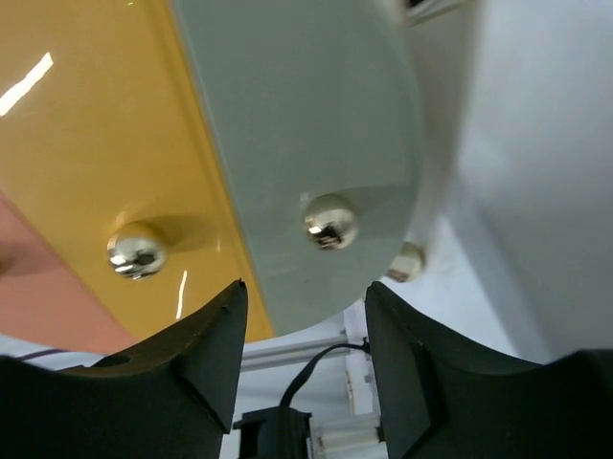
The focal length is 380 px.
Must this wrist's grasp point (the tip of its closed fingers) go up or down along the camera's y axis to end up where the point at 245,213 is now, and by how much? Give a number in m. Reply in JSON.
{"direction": "up", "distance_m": 0.030}

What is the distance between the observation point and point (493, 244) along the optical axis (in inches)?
5.54

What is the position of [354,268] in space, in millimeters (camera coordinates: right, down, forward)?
(20, 17, 187)

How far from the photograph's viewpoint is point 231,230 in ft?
0.515

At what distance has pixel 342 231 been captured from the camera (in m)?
0.147

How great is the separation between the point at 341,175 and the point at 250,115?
4.1cm

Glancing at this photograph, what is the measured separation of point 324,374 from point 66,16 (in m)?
1.006

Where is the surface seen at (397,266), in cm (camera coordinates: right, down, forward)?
(5.0, 1.9, 22.5)

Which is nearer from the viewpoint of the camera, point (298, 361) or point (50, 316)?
point (50, 316)

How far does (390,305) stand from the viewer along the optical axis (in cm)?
11.2

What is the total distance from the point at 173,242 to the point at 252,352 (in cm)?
67.7

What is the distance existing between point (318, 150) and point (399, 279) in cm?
12.7

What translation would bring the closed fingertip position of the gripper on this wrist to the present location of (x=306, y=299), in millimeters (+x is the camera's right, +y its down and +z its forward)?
(-1, 13, 51)

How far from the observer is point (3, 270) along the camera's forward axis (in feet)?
0.530

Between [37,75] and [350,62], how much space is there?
0.091 meters

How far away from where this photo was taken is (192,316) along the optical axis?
10.3 centimetres

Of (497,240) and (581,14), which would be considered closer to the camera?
(581,14)

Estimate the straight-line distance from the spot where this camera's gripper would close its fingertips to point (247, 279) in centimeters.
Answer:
4.4

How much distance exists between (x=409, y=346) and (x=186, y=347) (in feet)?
0.160

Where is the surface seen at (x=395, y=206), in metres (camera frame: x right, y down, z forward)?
(0.035, -0.012, 0.161)

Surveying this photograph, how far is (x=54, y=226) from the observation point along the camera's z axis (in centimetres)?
14.6

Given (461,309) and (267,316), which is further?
(267,316)

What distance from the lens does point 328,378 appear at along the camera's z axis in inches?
39.90

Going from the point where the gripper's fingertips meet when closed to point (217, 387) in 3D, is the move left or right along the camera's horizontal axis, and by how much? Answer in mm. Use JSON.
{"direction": "left", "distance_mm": 21}

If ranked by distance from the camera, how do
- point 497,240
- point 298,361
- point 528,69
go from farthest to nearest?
point 298,361, point 497,240, point 528,69

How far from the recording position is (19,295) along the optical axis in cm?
17.5

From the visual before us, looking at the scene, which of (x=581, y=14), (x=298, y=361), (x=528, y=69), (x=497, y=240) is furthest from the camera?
(x=298, y=361)
